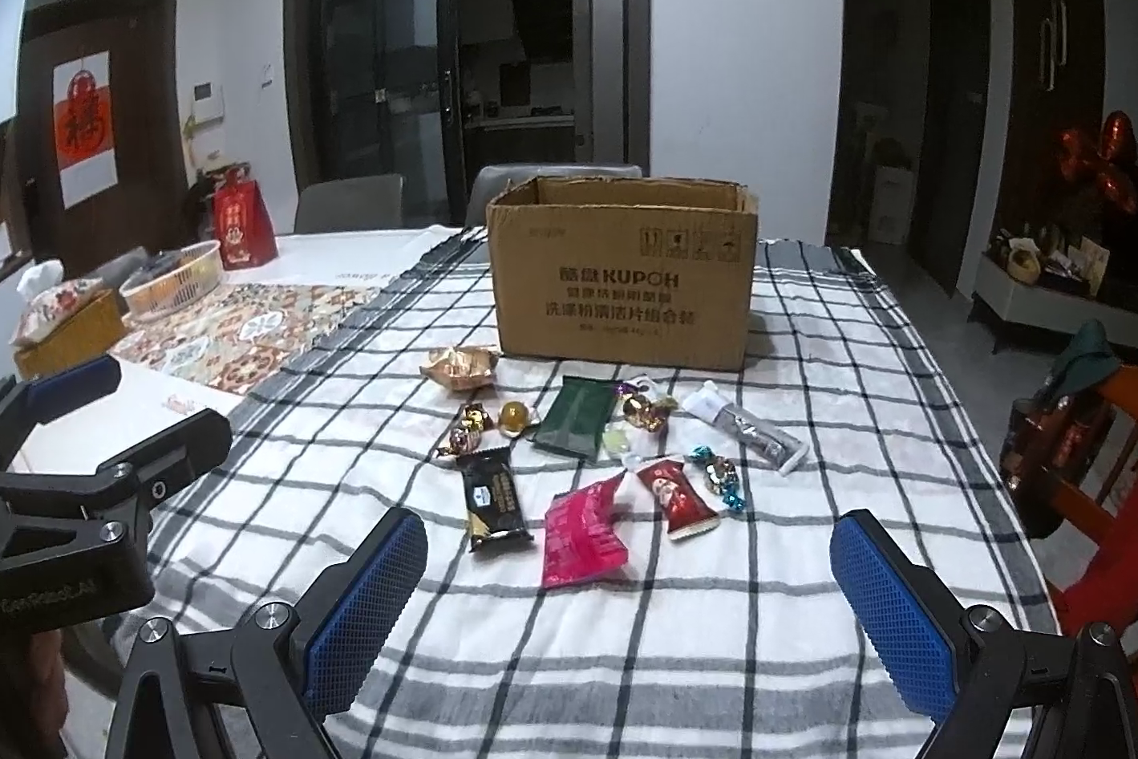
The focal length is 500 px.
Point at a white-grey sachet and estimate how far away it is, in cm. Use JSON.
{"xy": [743, 425], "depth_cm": 37.2}
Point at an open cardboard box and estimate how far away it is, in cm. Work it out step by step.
Position in the image: (625, 273)
Edges: (490, 260), (752, 277)
Apparent size = √((752 − 490)² + (277 − 260)²) = 263 px
True size ≈ 23.1 cm
Distance from the camera = focal length × true size / apparent size = 500 × 23.1 / 263 = 43.9 cm
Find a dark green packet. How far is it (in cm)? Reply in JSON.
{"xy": [577, 414], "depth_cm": 39.0}
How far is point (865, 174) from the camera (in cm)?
321.3
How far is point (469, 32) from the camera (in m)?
3.173
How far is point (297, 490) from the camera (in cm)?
31.4
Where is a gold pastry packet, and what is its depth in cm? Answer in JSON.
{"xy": [460, 364], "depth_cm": 41.3}
